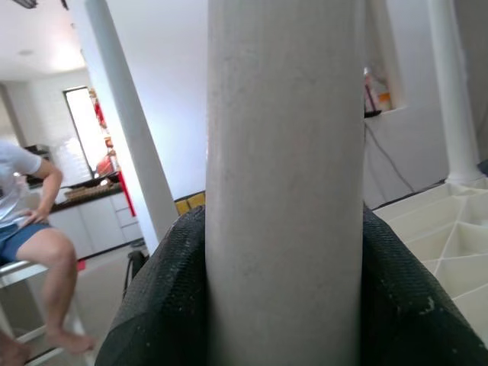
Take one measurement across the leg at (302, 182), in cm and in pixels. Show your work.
Actual size: about 3.1 cm
Edges: (206, 181), (362, 184)
Size in pixels = sqrt((362 - 206)^2 + (184 - 181)^2) = 156 px
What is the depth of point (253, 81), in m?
0.055
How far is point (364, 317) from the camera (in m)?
0.061
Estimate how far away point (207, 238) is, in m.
0.063
